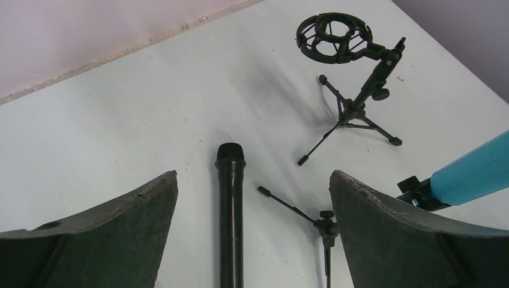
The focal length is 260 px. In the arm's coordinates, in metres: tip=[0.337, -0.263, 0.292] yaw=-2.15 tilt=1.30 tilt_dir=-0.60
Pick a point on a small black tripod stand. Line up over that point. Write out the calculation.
Small black tripod stand: at (328, 227)
Going straight down, the gripper lands at: (246, 231)
Error right in the image ≈ 0.119 m
Error up in the image ≈ 0.001 m
Image right, in the arm's axes = (cos(yaw), sin(yaw)) = (cos(-2.15), sin(-2.15)) = (-0.547, -0.837)
Image up, in the arm's axes = (-sin(yaw), cos(yaw)) = (0.837, -0.547)
Move = error right × image right + error up × image up = 0.119 × (-0.547, -0.837) + 0.001 × (0.837, -0.547) = (-0.064, -0.100) m
Target = tip + move = (0.337, -0.263) + (-0.064, -0.100) = (0.273, -0.363) m
Length of the move = √((-0.064)² + (-0.100)²) = 0.119 m
Already lined up (within 0.02 m)? 0.119 ≥ 0.02, so no
